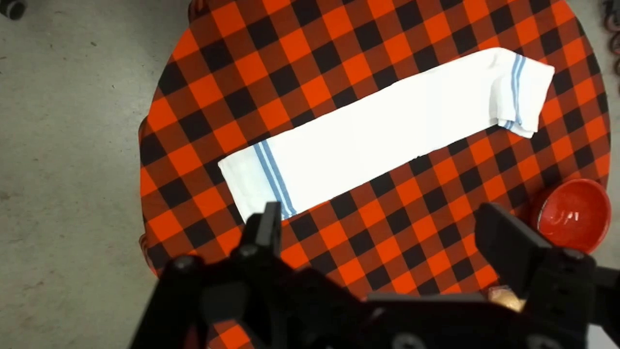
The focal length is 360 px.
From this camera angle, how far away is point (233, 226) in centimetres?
60.4

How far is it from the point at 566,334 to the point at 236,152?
21.38 inches

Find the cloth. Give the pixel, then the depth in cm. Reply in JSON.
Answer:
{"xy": [378, 131], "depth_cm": 62.0}

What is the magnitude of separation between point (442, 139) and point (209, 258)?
1.521 ft

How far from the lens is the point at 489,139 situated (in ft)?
2.180

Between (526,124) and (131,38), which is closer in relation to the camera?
(526,124)

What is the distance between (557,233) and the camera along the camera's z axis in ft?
2.363

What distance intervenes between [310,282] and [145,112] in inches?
51.00

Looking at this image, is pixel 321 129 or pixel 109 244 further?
pixel 109 244

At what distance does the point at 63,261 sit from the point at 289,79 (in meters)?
1.163

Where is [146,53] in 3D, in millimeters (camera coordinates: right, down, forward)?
(-551, -408, 1197)

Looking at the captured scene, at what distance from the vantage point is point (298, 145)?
1.965 feet

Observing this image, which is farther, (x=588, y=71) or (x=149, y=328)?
(x=588, y=71)

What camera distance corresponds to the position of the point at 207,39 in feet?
1.804

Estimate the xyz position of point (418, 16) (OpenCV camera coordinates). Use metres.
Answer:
(0.184, -0.268, 0.600)

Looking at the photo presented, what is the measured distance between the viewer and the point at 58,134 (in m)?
1.190

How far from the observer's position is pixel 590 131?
70.1 centimetres

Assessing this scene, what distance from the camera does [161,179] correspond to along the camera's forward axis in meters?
0.572
